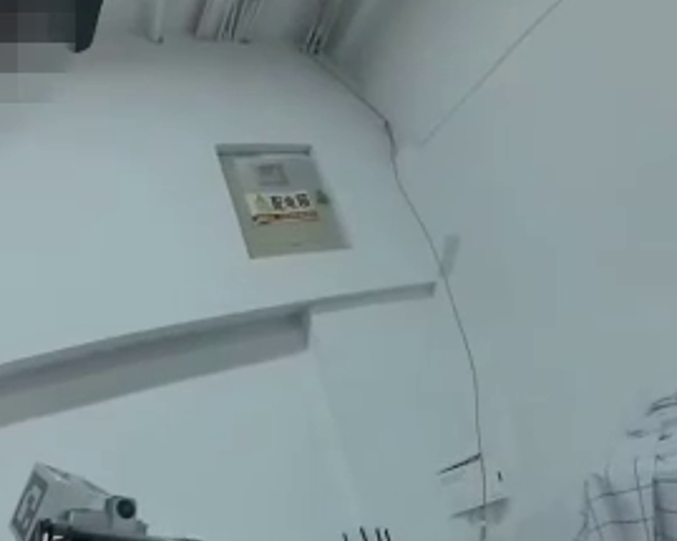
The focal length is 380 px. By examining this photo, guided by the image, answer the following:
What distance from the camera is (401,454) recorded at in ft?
4.575

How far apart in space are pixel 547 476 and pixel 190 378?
1.520 meters

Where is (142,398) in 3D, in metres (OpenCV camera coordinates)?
(-0.672, 0.408, 1.139)

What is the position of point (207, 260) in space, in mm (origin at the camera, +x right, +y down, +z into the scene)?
(-458, -51, 1336)

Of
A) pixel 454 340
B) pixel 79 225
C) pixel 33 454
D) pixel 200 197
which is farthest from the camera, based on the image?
pixel 454 340

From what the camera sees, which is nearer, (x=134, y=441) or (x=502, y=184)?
(x=134, y=441)

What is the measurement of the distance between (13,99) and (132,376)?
1.314 metres

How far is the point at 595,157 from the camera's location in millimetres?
1311

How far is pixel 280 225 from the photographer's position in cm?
160.0

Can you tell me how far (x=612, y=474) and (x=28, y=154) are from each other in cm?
206.2

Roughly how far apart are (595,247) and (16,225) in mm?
2000

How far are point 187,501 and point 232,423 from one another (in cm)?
32.5

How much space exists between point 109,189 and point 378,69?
5.061 feet

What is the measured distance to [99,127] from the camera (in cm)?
141.8

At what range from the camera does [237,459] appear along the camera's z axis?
1.186 metres

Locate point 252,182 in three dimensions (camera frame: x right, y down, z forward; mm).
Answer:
(-349, -380, 1645)

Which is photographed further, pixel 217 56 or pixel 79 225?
pixel 217 56

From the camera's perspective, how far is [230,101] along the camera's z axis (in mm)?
1779

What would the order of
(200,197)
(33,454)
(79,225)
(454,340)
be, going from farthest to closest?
(454,340)
(200,197)
(79,225)
(33,454)

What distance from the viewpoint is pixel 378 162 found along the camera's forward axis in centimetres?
200.8

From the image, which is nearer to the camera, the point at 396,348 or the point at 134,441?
the point at 134,441

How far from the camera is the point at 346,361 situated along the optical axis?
146.4 centimetres

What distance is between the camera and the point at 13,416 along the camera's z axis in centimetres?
91.1
